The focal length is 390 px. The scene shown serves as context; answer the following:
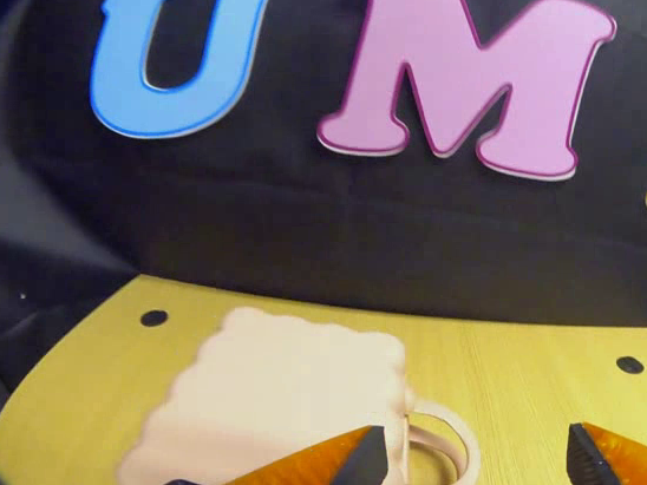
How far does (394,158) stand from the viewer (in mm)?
482

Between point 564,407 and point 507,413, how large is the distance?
3.72 inches

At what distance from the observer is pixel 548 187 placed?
17.81 inches

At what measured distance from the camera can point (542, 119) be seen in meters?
0.403

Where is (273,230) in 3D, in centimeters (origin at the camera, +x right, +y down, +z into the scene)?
(-8.0, -2.1, 59.3)

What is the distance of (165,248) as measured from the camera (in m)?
0.674

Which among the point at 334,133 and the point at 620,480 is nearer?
the point at 620,480

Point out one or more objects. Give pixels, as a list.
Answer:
- handle (464, 460)
- suitcase (280, 393)

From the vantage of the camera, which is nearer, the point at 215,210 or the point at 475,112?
the point at 475,112

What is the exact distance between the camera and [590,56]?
1.119 ft

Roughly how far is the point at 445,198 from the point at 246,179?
0.291m

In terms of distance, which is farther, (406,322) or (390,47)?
(406,322)

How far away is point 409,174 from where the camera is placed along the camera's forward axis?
0.493 meters

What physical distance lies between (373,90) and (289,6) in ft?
0.588

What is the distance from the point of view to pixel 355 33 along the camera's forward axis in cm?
40.8

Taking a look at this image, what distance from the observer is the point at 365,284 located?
0.622 m

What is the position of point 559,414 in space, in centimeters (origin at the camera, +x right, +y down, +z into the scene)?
(30.6, 28.3, 40.1)

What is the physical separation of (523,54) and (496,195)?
0.743 feet
